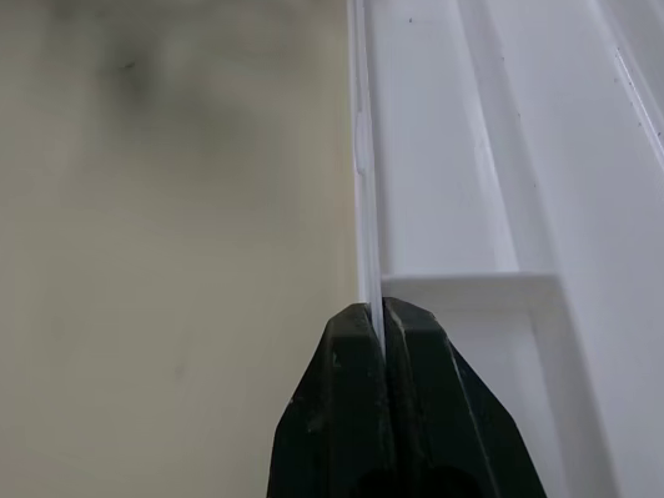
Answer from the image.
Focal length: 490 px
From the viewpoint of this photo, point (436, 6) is 168 millimeters away.
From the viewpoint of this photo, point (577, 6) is 170 millimeters away.
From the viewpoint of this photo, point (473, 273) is 115 millimeters away.
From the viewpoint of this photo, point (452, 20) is 165 millimeters away.
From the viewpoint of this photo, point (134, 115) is 165 millimeters away.
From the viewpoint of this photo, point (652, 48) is 153 millimeters away.
